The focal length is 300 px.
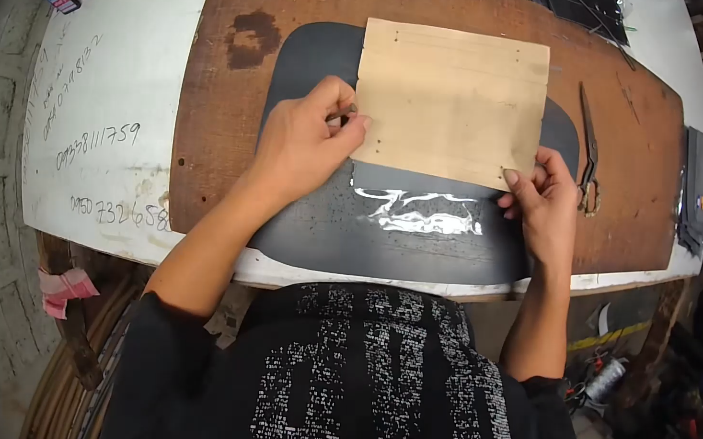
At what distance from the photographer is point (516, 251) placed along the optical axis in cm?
34.1

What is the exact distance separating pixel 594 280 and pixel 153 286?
0.624m

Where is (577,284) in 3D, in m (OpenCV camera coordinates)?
(0.366, 0.113, 0.368)

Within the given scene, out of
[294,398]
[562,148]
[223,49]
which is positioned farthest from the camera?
[562,148]

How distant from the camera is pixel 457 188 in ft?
1.062

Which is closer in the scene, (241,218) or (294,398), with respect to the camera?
(294,398)

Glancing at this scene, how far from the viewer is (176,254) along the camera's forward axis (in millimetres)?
269

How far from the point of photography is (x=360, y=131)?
0.850 feet

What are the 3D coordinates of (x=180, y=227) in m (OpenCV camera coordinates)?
(-0.218, 0.013, 0.333)

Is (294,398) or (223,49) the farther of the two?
(223,49)

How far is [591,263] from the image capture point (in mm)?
345

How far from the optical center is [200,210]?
0.331m

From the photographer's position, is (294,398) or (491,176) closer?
(294,398)

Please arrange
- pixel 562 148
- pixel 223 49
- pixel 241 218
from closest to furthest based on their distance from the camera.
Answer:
1. pixel 241 218
2. pixel 223 49
3. pixel 562 148

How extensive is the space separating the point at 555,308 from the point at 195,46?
53.8 cm

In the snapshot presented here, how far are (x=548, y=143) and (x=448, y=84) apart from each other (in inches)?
7.31

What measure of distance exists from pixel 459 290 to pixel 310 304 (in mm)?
197

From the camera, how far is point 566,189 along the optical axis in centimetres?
23.3

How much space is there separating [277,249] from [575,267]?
1.383 feet

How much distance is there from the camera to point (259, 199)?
0.253 metres

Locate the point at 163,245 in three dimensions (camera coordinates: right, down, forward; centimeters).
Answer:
(-26.9, 4.0, 36.0)

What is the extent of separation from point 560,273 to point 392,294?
0.625ft

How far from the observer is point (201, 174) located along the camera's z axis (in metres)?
0.322
